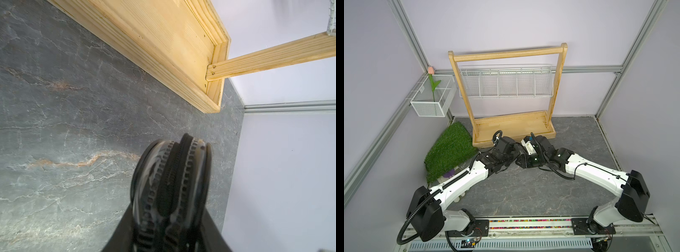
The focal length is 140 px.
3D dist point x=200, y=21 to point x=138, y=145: 0.38m
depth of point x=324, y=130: 0.57m
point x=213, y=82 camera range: 0.44m
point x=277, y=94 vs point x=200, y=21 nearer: point x=200, y=21
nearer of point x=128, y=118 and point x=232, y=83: point x=128, y=118
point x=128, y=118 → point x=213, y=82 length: 0.30m
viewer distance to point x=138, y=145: 0.29m
